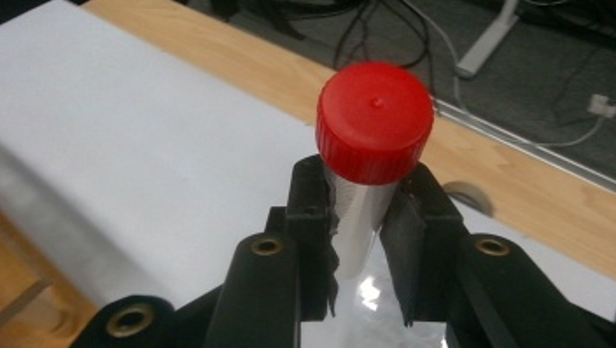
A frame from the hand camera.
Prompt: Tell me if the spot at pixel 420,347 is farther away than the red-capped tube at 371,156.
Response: Yes.

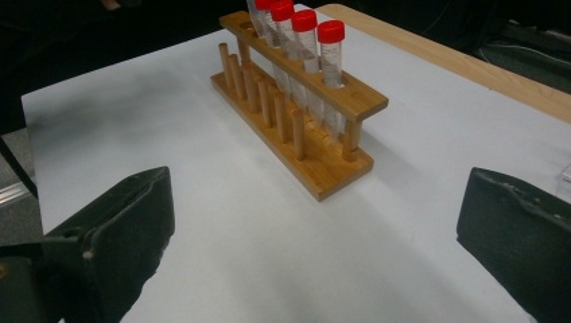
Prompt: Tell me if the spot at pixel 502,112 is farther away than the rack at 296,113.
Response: Yes.

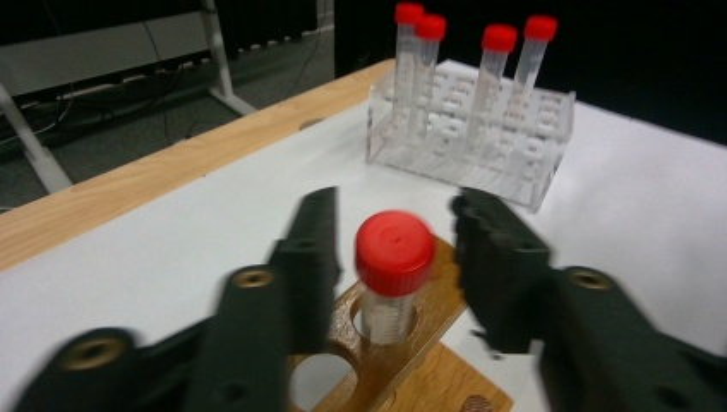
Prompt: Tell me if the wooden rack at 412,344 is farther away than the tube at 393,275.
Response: Yes.

